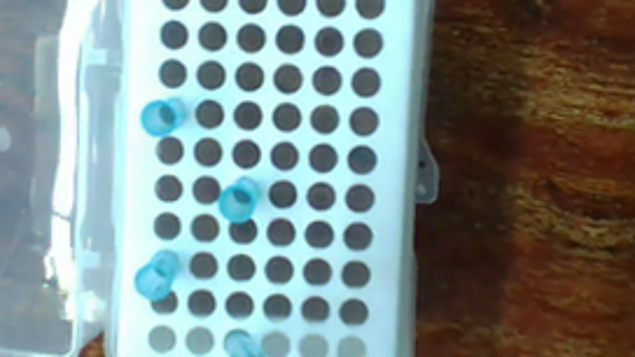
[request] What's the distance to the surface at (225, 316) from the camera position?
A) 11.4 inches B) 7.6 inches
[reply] A
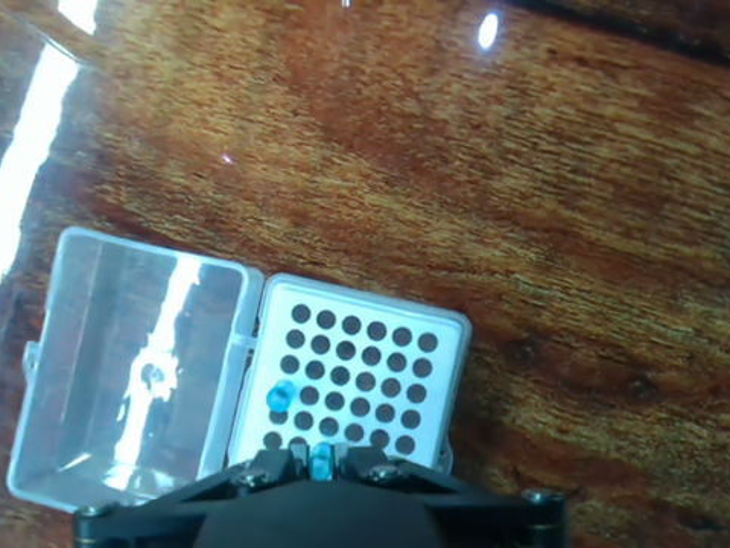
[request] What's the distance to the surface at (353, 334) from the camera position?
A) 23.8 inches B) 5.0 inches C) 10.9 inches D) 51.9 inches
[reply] C
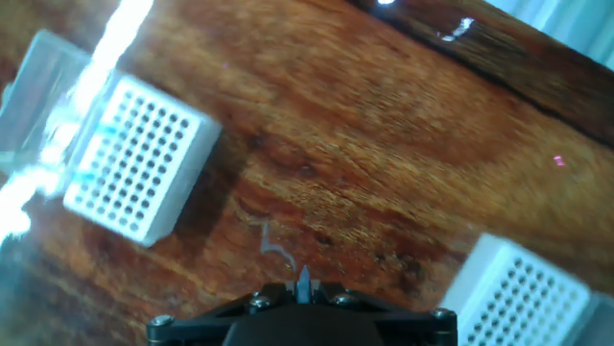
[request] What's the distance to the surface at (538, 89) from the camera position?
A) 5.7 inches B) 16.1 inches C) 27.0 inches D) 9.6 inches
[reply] B
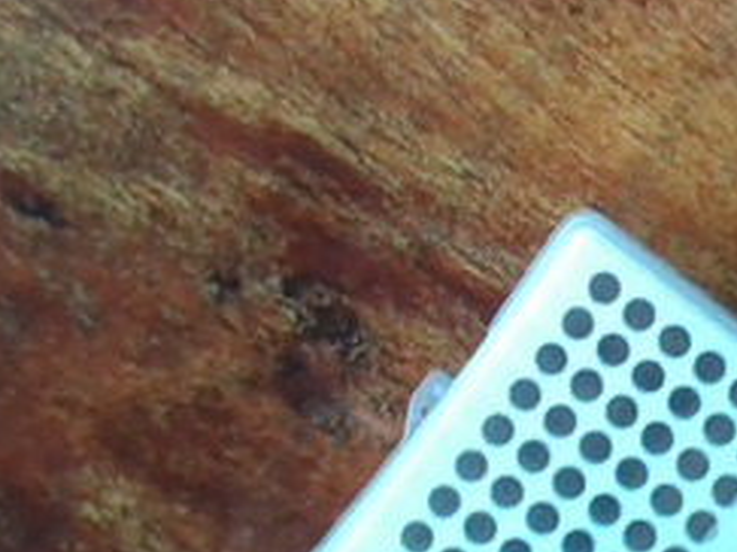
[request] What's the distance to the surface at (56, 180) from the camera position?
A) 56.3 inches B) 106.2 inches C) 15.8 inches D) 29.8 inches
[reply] C
